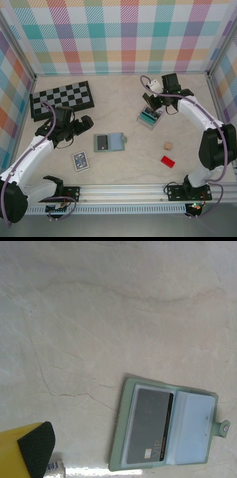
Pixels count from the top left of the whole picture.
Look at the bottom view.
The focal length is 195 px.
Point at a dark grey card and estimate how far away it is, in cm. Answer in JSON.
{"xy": [149, 426], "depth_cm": 23.2}
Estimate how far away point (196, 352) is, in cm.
28.0
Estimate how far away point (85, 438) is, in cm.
20.5
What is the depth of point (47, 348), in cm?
18.7
